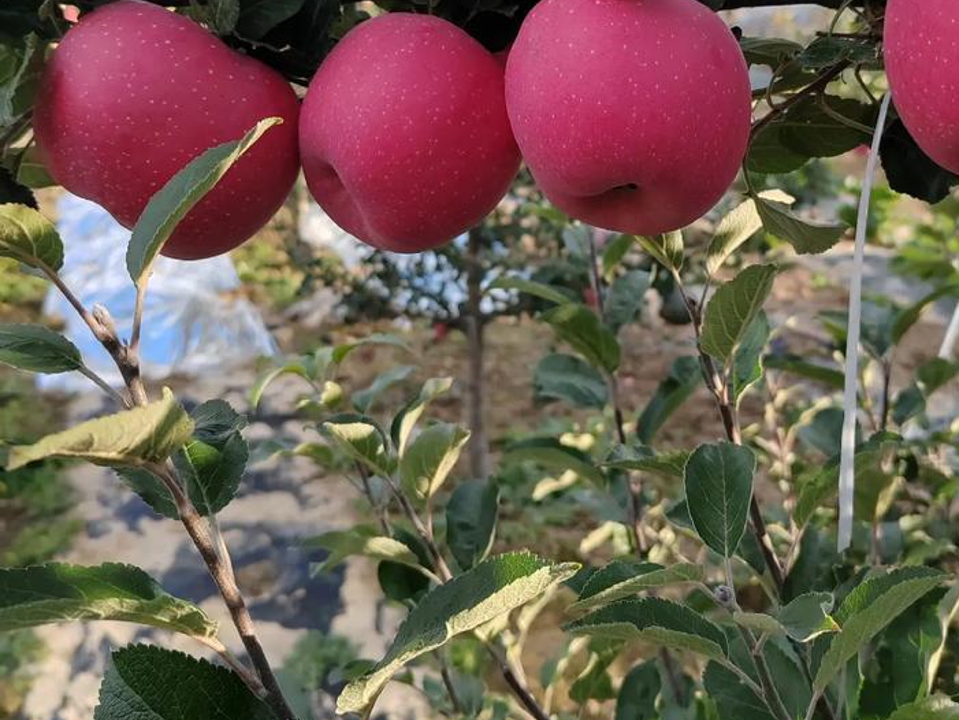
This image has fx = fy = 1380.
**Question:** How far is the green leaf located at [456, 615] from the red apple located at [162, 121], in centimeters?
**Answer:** Around 20.9 cm, point to point.

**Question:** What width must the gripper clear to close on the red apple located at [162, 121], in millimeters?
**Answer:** Around 95 mm across.

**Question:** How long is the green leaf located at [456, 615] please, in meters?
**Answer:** That's around 0.075 m.

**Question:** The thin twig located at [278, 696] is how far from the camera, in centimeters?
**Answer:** It's 40.1 cm away.

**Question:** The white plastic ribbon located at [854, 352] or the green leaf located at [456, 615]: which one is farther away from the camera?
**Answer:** It would be the white plastic ribbon.

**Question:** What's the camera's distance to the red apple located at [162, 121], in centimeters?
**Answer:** 48.5 cm from the camera.

